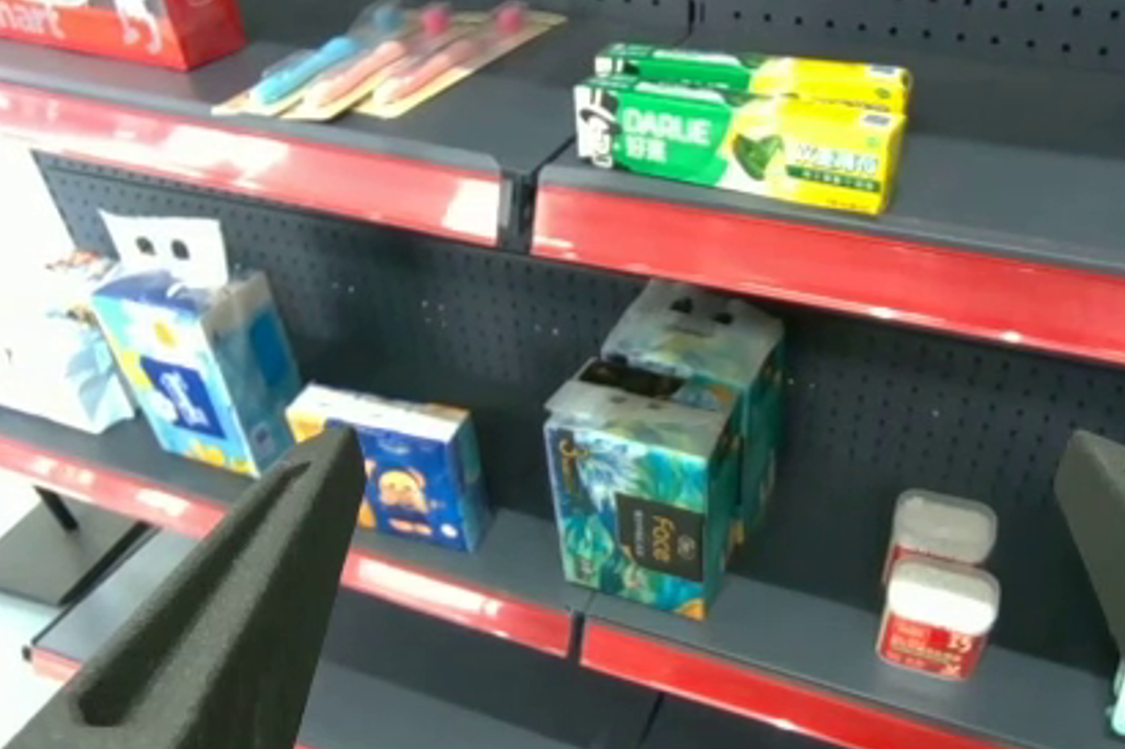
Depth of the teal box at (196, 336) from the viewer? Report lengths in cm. 76.5 cm.
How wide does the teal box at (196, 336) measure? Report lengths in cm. 15.0 cm.
